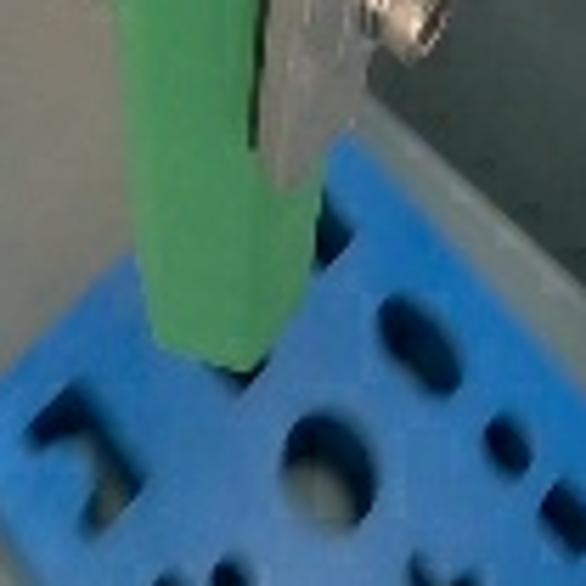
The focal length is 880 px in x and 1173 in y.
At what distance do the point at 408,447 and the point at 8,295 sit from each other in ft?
0.699

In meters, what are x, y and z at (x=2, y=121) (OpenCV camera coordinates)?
(-0.170, -0.075, 0.494)

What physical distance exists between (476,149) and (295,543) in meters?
0.217

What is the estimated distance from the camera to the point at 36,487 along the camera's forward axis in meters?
0.374

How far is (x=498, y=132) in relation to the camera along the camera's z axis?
503 millimetres

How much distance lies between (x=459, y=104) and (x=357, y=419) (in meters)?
0.171

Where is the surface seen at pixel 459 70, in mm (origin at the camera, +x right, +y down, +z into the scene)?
(91, -94, 502)

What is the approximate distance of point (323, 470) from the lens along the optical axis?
44.4 centimetres

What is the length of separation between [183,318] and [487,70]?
355mm

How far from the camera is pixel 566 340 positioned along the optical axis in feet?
1.637

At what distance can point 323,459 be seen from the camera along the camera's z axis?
17.38 inches

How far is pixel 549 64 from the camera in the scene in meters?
0.468

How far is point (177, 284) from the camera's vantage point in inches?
6.52

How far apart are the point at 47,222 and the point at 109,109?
6.8 cm

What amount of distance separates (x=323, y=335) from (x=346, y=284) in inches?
0.94

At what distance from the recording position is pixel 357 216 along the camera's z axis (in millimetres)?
449

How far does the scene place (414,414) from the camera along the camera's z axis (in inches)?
16.36

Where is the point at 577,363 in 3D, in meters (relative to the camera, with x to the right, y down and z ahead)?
(0.149, 0.027, 0.495)
